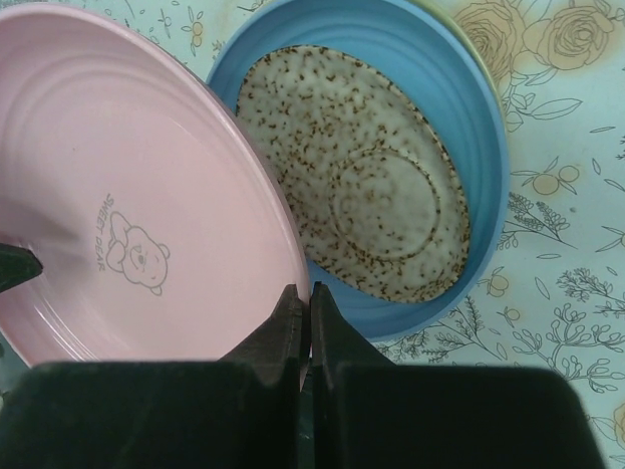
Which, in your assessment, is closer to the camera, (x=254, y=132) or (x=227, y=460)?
(x=227, y=460)

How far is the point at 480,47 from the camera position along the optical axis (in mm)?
198

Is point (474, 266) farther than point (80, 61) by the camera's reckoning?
Yes

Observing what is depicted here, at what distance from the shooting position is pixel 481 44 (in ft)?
0.648

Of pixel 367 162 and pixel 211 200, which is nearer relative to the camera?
pixel 211 200

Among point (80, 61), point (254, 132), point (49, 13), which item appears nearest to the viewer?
point (49, 13)

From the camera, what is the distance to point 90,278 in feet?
0.675

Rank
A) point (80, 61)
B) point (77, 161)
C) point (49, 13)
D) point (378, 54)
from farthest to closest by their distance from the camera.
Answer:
point (378, 54) → point (77, 161) → point (80, 61) → point (49, 13)

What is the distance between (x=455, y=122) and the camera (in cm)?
19.5

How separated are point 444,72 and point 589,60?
0.062 metres

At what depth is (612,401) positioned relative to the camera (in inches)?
8.28

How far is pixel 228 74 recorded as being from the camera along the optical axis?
245 millimetres

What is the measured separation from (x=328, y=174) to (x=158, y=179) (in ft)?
0.355

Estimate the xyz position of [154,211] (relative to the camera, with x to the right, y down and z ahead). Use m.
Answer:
(-0.068, -0.010, 0.171)

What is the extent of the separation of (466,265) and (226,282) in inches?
4.81

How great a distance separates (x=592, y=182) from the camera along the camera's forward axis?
0.189 meters

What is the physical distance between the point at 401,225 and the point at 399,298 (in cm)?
4.2

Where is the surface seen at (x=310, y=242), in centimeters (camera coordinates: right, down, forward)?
(-0.1, 0.5, 25.7)

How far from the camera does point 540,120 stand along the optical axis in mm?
193

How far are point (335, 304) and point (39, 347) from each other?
193 mm

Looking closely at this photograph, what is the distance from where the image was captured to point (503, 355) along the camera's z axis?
0.771 feet

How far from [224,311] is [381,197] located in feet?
0.365

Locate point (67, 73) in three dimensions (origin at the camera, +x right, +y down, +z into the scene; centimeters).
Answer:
(-9.7, -6.4, 15.6)
